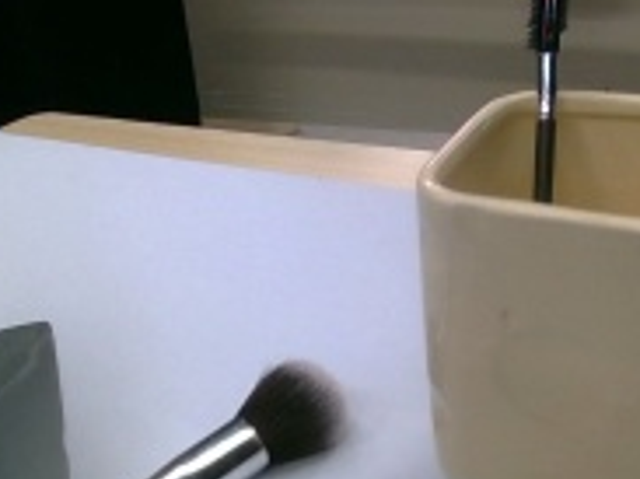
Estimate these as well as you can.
Input: Depth estimate for the brush located at x=197, y=470, please.
(A) 5.5 cm (B) 24.5 cm (C) 11.7 cm
Output: B
Input: For this image, determine the depth of the point at x=243, y=57.
(A) 181.9 cm (B) 359.1 cm (C) 1400.2 cm (D) 709.1 cm
Output: A
Input: depth of the point at x=208, y=396
(A) 30.1 cm (B) 14.0 cm
Output: A
Input: Depth reading at the point at x=414, y=438?
(A) 52.1 cm (B) 26.4 cm
Output: B
